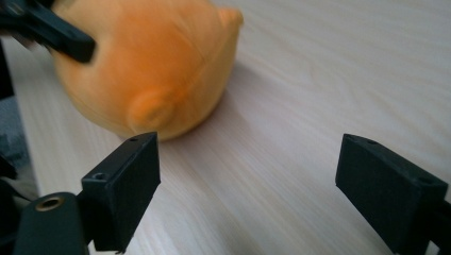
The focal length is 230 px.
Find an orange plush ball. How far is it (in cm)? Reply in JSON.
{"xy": [148, 86], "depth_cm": 13.7}
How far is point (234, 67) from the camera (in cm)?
23.5
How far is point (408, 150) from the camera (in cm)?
15.5
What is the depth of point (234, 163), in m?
0.17
